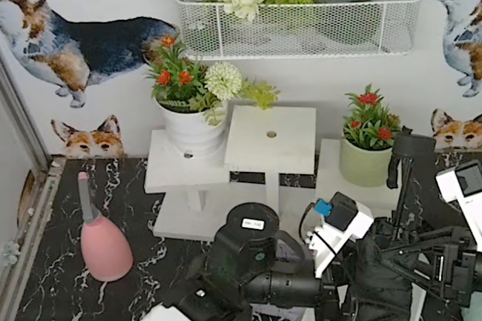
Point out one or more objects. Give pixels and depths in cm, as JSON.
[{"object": "pink bulb squeeze bottle", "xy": [107, 255], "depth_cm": 99.8}, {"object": "white pot red flowers", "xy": [190, 104], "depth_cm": 90.5}]
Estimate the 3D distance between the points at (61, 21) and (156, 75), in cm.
24.0
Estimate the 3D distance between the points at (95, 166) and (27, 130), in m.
0.16
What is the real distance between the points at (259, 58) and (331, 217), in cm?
42.6
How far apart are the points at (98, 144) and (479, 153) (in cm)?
86.6
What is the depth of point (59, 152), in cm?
127.0
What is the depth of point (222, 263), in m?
0.59
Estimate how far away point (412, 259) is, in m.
0.63
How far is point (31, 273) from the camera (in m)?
1.06
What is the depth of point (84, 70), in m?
1.10
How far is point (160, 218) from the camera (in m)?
1.13
